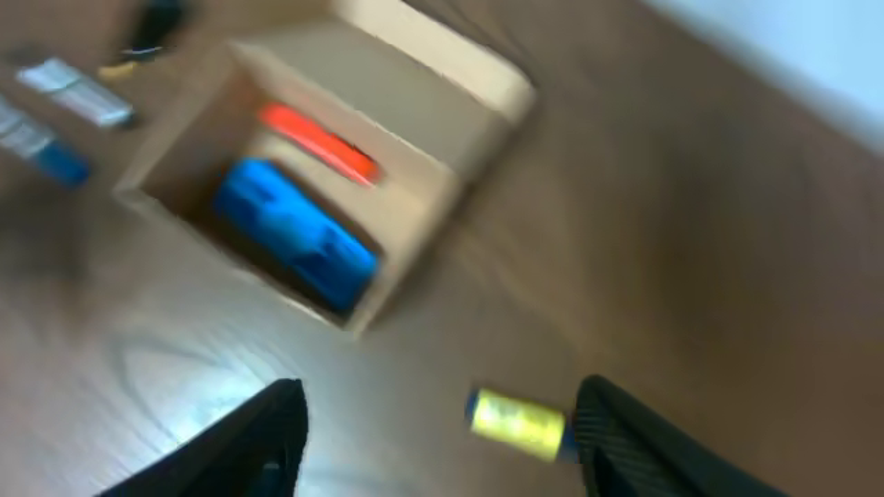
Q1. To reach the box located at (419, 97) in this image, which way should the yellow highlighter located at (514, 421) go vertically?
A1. Up.

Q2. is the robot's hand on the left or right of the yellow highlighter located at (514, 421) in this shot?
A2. Left.

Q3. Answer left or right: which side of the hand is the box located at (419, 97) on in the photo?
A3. Left.

